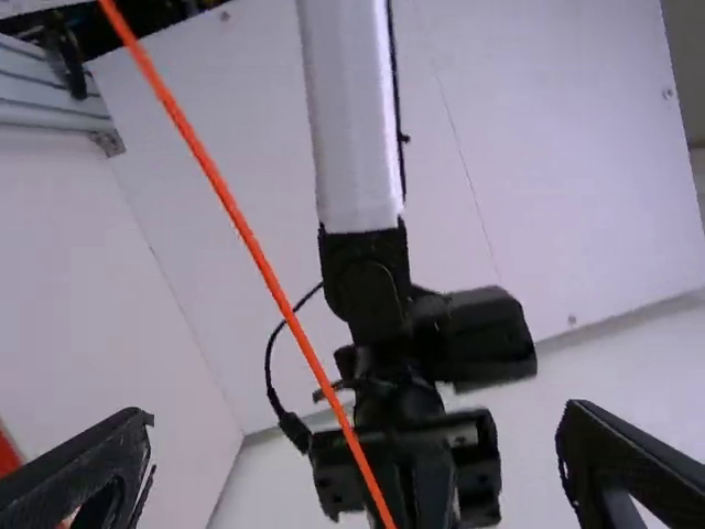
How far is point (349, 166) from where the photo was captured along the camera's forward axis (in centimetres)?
26.8

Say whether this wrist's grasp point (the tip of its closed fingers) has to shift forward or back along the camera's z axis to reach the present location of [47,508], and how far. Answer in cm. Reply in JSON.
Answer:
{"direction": "back", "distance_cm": 3.0}

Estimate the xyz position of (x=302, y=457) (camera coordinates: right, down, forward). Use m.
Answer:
(-0.098, 0.356, 0.816)

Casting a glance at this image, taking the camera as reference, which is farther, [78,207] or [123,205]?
[123,205]

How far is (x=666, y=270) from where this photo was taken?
2.687 ft

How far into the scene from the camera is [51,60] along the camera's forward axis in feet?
2.14

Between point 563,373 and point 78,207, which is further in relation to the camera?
point 563,373

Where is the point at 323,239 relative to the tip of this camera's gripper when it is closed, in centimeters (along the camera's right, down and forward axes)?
(-2.0, -5.4, 18.4)

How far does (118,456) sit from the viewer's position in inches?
3.26

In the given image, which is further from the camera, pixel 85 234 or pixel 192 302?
pixel 192 302

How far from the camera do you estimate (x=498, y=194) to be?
2.583ft

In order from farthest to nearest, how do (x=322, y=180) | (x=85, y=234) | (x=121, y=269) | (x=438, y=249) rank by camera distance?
(x=438, y=249) → (x=121, y=269) → (x=85, y=234) → (x=322, y=180)

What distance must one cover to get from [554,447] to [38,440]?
66.8cm

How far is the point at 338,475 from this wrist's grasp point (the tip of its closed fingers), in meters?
0.15

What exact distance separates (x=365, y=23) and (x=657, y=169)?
751mm

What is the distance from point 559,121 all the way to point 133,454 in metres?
0.84

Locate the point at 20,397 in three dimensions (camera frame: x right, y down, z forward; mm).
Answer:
(-361, 138, 463)

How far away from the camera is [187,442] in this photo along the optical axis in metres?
0.72

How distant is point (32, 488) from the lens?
0.06 meters

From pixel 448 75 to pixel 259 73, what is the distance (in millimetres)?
326

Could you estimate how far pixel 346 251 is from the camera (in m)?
0.28

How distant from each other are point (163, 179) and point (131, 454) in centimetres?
78.9

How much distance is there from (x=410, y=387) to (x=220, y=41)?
2.324ft

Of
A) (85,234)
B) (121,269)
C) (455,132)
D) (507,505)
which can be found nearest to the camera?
(507,505)

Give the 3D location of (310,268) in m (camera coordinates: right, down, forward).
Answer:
(-0.084, -0.003, 0.827)

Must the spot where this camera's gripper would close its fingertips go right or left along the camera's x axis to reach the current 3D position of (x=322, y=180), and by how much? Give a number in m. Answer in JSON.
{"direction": "left", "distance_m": 0.021}

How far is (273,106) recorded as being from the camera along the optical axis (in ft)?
2.48
